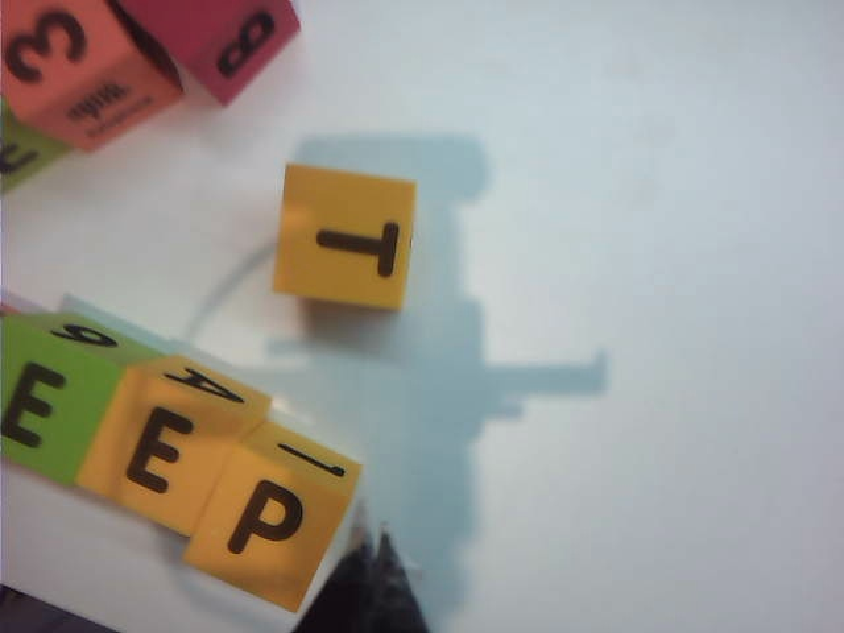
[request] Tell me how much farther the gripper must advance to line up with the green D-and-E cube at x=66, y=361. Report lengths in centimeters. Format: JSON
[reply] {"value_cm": 12.2}
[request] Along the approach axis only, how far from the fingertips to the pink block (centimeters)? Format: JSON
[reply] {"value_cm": 19.2}
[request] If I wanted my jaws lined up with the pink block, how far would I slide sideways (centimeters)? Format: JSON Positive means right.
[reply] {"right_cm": -7.5}
